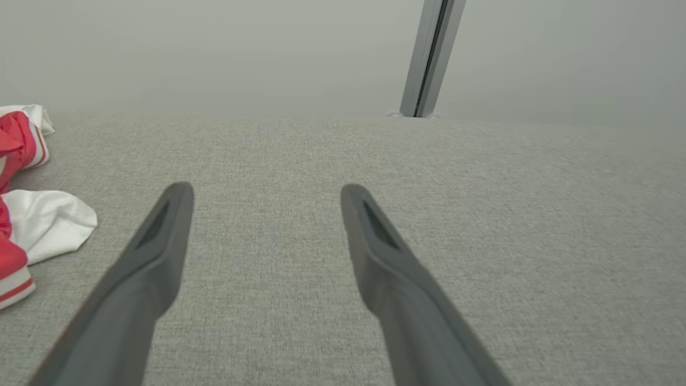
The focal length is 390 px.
lens-to-point at (292, 307) distance	206 millimetres.
lens-to-point at (472, 159) distance	357 millimetres.
lens-to-point at (619, 106) distance	804 millimetres.
lens-to-point at (464, 194) distance	307 millimetres.
lens-to-point at (243, 26) distance	617 millimetres.
lens-to-point at (105, 19) distance	574 millimetres.
